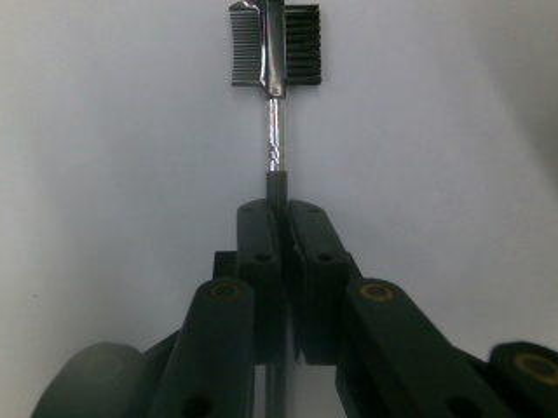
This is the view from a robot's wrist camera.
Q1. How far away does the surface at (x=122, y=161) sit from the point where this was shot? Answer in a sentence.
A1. The distance from the camera to the surface at (x=122, y=161) is 10.9 cm.

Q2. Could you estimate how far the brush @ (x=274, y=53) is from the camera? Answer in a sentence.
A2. The distance between the lens and the brush @ (x=274, y=53) is 9.2 cm.

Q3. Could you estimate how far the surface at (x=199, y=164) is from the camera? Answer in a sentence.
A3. In this image, the depth of the surface at (x=199, y=164) is roughly 10.9 cm.

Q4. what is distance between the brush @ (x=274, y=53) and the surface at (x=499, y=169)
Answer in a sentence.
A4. From the brush @ (x=274, y=53) to the surface at (x=499, y=169) it is 7.0 cm.

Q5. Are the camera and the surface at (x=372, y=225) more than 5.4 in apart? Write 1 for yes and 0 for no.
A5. 0

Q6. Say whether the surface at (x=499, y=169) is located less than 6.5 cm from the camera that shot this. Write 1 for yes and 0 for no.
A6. 0

